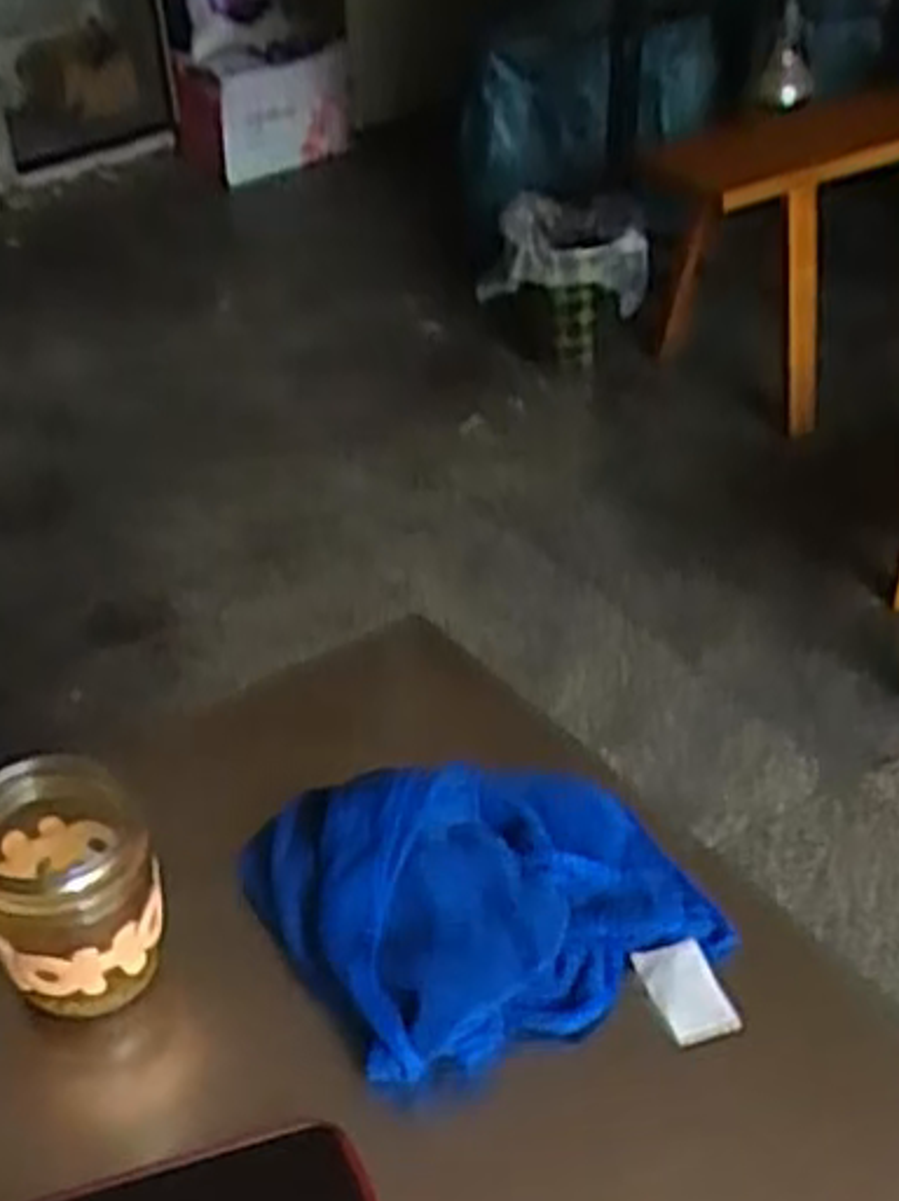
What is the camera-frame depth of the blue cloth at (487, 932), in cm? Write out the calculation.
Edges: (307, 989), (635, 812)
True span parallel to the image plane ≈ 17.3 cm
Span in the image = sqrt((635 - 307)^2 + (989 - 812)^2) = 373 px
Focal length ≈ 1460 px
Distance from the camera = focal length * true span / span in the image = 1460 * 17.3 / 373 = 67.7 cm
